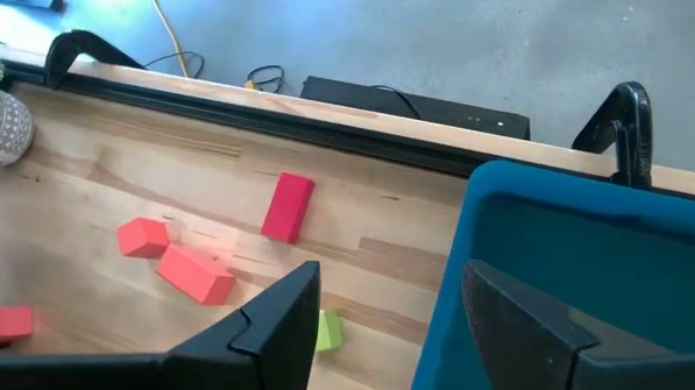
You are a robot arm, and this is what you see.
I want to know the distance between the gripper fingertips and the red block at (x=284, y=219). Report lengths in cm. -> Roughly 24 centimeters
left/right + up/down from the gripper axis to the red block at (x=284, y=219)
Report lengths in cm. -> 8 centimeters left, 7 centimeters down
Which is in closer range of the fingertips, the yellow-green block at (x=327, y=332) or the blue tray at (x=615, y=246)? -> The yellow-green block
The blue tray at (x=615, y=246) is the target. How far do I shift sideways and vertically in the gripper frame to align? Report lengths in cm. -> 18 centimeters right, 7 centimeters down
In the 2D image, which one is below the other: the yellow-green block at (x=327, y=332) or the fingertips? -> The yellow-green block at (x=327, y=332)
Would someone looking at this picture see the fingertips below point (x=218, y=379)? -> No
